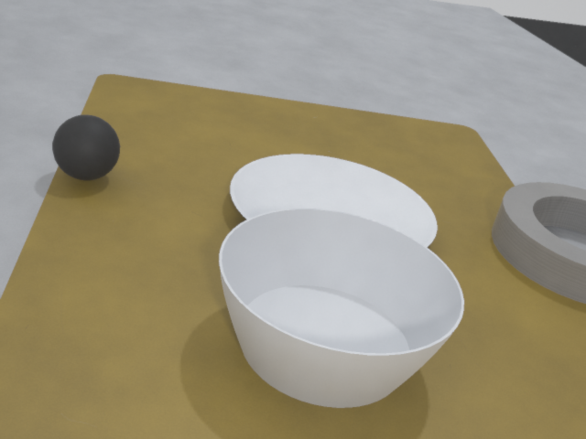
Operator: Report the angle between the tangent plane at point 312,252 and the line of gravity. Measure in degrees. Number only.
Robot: 21
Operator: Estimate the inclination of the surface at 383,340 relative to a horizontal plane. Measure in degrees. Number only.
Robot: 0
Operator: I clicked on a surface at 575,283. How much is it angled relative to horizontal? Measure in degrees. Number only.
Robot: 90
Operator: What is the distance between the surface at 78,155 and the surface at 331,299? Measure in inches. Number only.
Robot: 6.8
